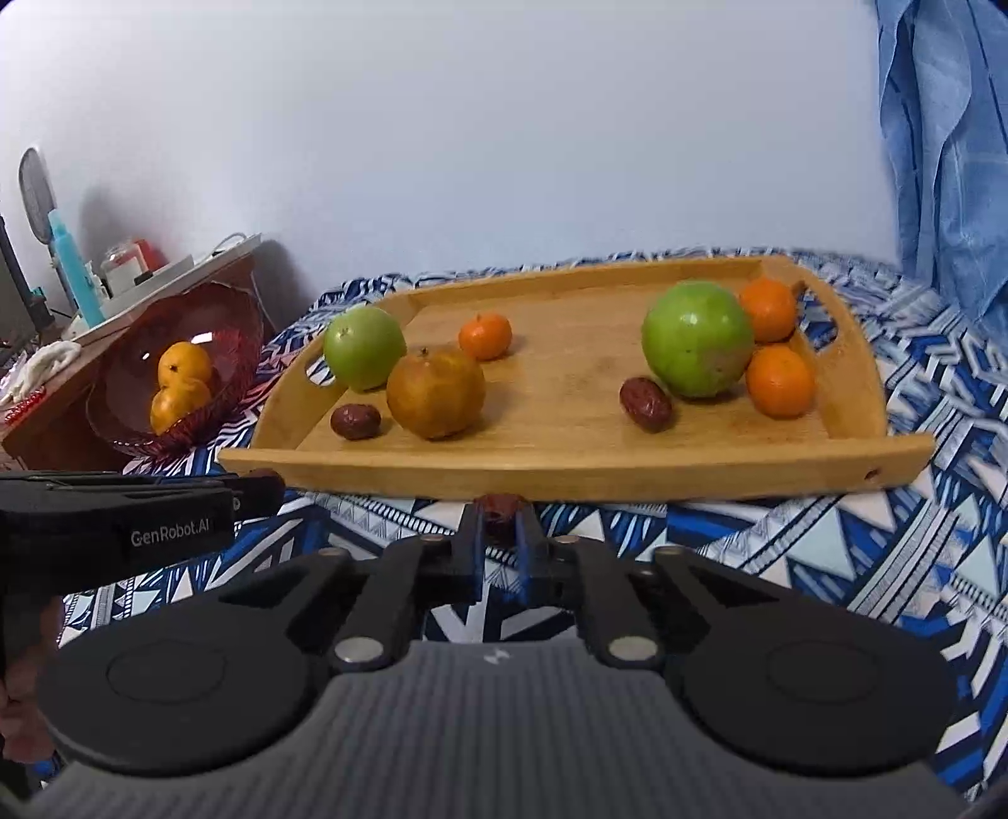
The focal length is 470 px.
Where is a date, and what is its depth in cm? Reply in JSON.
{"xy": [646, 402], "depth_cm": 21.1}
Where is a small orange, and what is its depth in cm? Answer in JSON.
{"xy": [778, 377], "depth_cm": 19.0}
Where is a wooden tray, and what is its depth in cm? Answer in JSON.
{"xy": [554, 436], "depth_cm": 23.4}
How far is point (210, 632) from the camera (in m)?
0.053
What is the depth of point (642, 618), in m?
0.065
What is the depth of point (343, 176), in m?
0.608
